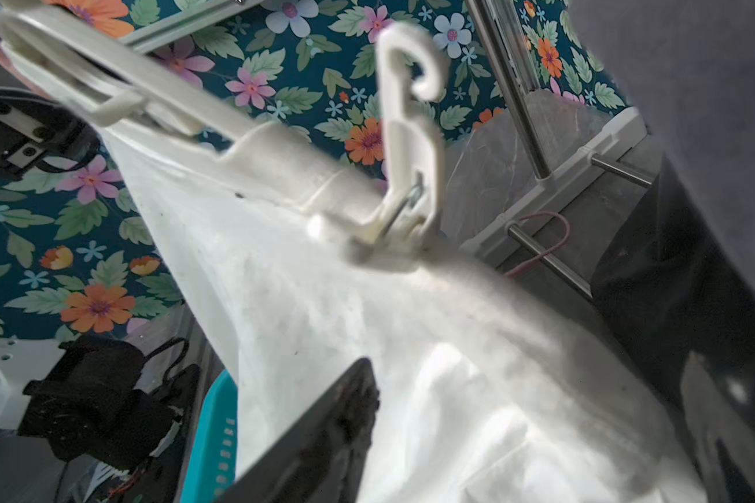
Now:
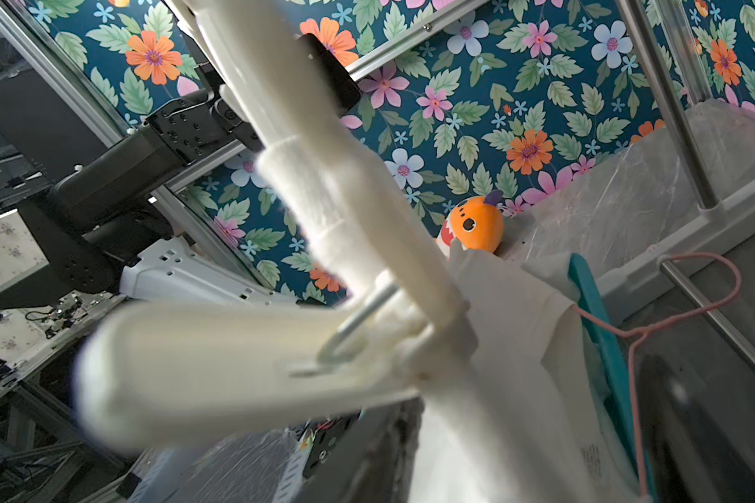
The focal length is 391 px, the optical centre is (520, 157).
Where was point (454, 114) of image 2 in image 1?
[278, 102]
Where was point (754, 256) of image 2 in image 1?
[578, 212]
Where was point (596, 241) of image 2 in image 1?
[449, 219]
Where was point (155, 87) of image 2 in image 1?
out of view
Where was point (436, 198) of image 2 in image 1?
hidden
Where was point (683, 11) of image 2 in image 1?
[514, 10]
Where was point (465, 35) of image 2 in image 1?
[289, 13]
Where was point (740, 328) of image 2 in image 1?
[570, 268]
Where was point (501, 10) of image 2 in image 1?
out of view
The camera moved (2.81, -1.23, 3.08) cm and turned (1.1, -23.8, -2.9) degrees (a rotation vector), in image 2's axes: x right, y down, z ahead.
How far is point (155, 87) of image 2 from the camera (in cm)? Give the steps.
Match in image 1: out of view, so can't triangulate
Depth ≈ 74.8 cm
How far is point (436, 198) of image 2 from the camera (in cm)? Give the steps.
Match in image 1: hidden, so can't triangulate
Depth ≈ 88.1 cm
